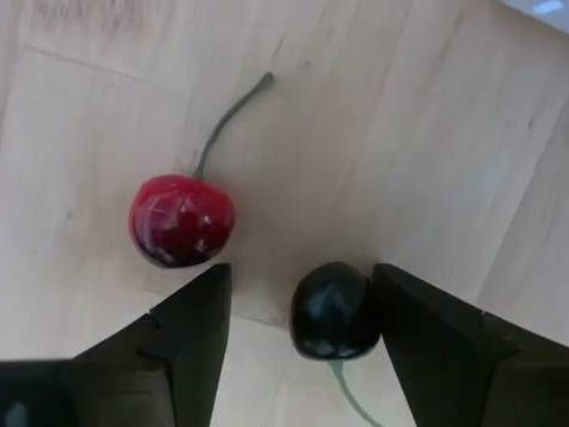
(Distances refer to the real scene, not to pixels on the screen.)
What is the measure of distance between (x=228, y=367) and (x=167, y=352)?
2.44 inches

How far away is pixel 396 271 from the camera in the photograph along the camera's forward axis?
0.333 feet

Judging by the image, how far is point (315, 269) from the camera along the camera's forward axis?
103 millimetres

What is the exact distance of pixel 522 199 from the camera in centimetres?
10.8

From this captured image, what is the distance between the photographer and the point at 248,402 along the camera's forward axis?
0.119 m

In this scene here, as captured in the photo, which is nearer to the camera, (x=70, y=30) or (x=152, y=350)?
(x=152, y=350)

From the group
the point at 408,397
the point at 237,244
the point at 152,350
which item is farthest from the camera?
the point at 237,244

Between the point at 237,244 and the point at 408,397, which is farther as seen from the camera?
the point at 237,244

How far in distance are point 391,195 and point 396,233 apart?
1.1 centimetres

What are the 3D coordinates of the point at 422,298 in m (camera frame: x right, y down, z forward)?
(0.030, 0.018, 0.083)

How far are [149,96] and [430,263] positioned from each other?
0.296ft

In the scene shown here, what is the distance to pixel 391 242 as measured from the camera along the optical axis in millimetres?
109

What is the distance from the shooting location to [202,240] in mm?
91

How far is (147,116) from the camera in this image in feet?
0.331

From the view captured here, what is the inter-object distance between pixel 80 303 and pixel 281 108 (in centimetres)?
8.1

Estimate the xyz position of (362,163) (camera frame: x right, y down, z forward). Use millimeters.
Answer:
(21, -14, 105)

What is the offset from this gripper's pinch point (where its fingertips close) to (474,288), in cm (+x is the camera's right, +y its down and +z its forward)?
(4.9, 0.2, 0.3)

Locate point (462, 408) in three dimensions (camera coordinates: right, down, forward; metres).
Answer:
(0.032, 0.034, 0.068)

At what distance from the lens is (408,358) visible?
0.087m

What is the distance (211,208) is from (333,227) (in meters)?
0.035

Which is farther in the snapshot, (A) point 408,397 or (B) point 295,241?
(B) point 295,241

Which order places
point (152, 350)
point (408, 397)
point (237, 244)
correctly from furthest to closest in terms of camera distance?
point (237, 244) > point (408, 397) > point (152, 350)

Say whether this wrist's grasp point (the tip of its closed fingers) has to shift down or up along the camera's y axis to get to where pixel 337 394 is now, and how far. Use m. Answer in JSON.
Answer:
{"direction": "down", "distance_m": 0.036}

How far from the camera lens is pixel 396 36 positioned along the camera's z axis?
98 millimetres

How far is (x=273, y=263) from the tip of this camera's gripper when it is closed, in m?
0.011

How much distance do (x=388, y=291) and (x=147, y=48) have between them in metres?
0.087

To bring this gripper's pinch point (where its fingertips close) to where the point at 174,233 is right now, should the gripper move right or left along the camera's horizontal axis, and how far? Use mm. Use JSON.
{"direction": "left", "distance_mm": 32}
